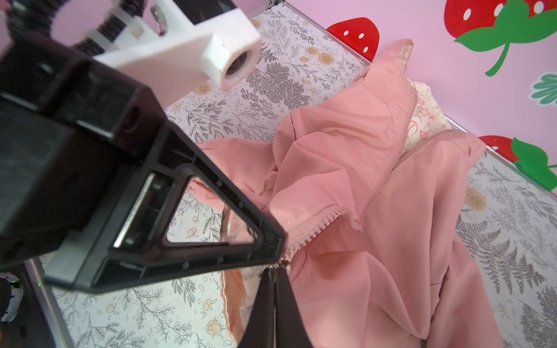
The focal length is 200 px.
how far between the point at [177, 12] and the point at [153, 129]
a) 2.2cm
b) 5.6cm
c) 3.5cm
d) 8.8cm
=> b
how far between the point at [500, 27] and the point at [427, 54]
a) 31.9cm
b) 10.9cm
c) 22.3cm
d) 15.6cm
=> b
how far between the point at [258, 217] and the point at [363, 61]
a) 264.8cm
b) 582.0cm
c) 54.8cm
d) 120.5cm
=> c
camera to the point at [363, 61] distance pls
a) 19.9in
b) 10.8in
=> a
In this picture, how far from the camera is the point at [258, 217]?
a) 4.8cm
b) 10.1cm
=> b
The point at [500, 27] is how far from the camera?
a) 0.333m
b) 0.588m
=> a
